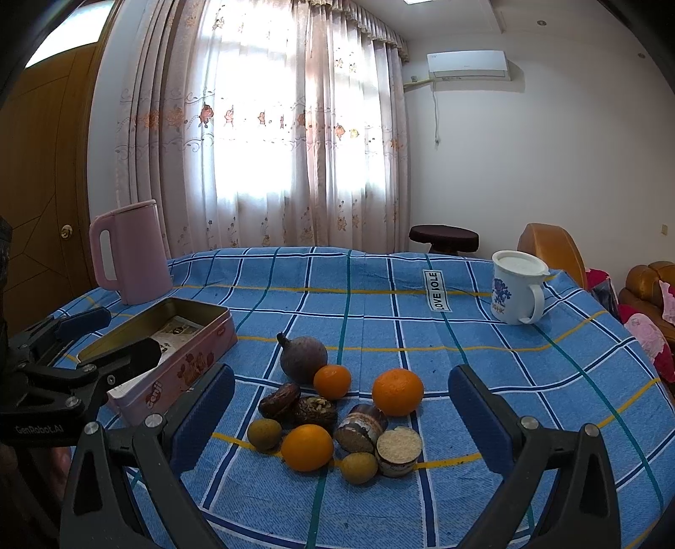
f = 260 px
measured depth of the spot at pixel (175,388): 22.0 cm
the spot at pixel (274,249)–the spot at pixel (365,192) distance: 167.0 cm
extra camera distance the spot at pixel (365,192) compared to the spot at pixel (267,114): 86.4 cm
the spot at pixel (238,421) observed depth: 20.5 cm
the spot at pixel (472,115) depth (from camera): 178.9 cm
